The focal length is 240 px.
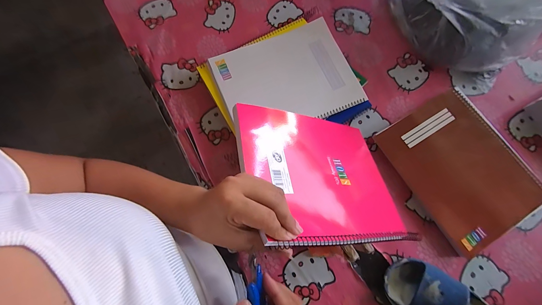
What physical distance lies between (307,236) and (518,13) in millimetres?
522

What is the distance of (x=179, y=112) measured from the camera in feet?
1.604

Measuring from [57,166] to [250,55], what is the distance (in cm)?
35.7

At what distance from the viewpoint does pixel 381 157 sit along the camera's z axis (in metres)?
0.463

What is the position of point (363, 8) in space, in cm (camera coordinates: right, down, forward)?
(21.2, -33.1, 55.7)

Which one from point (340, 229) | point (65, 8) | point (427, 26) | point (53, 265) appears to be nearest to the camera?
point (53, 265)

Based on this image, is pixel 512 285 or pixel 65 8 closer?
pixel 512 285

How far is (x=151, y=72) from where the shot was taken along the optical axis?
52.1 cm

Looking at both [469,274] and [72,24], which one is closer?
[469,274]

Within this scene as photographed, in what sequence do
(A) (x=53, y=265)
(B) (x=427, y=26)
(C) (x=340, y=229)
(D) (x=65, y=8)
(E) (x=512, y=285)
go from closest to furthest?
1. (A) (x=53, y=265)
2. (C) (x=340, y=229)
3. (E) (x=512, y=285)
4. (B) (x=427, y=26)
5. (D) (x=65, y=8)

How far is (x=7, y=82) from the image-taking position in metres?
1.548

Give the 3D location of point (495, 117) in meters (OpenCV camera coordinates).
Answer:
(0.447, -0.069, 0.481)

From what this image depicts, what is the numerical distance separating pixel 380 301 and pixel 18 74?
2274mm

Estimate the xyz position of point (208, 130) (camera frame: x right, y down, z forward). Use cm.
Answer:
(-12.5, -4.5, 48.1)

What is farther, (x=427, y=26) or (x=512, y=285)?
(x=427, y=26)

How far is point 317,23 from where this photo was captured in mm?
492

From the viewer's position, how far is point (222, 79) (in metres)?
0.470

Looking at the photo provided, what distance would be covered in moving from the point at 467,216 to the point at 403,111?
21.7 centimetres

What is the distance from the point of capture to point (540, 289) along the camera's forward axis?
1.308 feet

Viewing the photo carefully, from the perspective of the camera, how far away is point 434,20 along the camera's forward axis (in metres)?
0.477

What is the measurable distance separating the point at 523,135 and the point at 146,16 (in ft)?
2.723

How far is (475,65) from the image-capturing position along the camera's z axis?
1.542 ft

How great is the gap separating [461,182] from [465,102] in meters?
0.167
